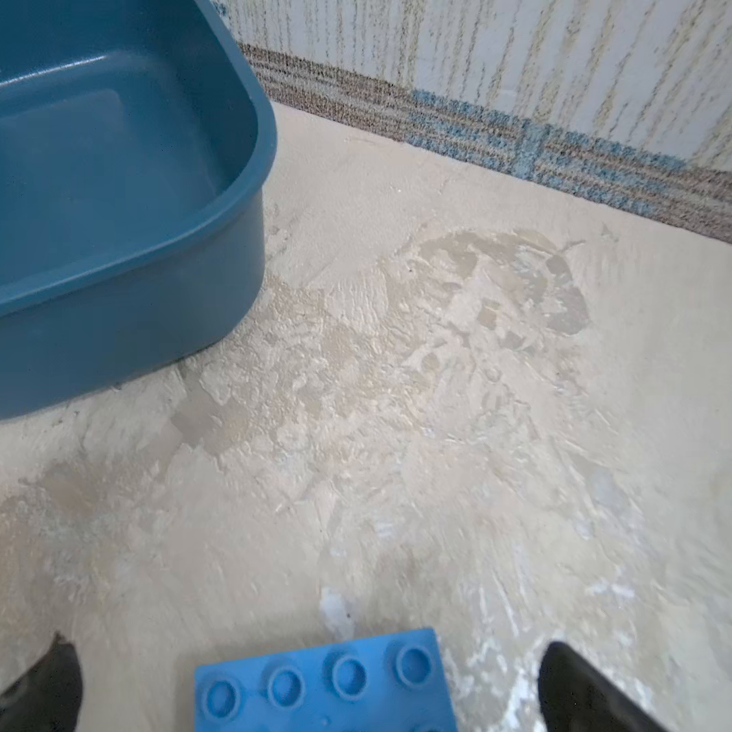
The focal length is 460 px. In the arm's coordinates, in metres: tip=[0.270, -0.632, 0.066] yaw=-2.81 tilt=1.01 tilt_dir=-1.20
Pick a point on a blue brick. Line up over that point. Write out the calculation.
Blue brick: at (328, 719)
Spot straight below the gripper: (309, 669)
Error right in the image ≈ 0.004 m
Error up in the image ≈ -0.010 m
Image right, in the arm's axes = (cos(yaw), sin(yaw)) = (cos(-2.81), sin(-2.81)) = (-0.946, -0.326)
Image up, in the arm's axes = (-sin(yaw), cos(yaw)) = (0.326, -0.946)
Move = error right × image right + error up × image up = 0.004 × (-0.946, -0.326) + (-0.010) × (0.326, -0.946) = (-0.007, 0.008) m
Target = tip + move = (0.270, -0.632) + (-0.007, 0.008) = (0.263, -0.624) m
Length of the move = √((-0.007)² + 0.008²) = 0.011 m
Lined up already (within 0.02 m)? 0.011 < 0.02, so yes
